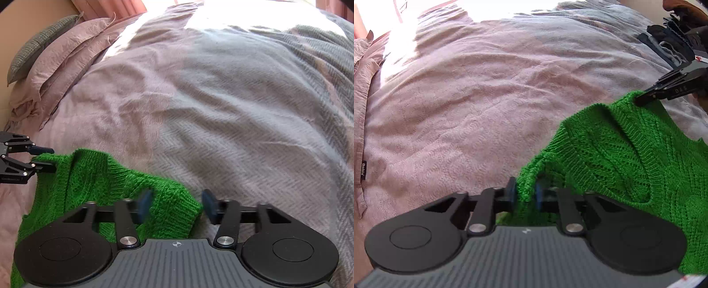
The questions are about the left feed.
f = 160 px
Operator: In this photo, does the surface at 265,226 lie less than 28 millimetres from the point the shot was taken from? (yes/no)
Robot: No
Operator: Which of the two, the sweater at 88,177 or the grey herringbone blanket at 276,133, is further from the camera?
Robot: sweater
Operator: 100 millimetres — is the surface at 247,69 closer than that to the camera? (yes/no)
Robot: No
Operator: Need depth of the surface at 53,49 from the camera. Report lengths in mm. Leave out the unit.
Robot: 359
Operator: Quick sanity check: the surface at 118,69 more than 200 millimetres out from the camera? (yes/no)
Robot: Yes
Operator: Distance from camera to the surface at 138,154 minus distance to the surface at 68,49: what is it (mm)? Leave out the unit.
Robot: -186
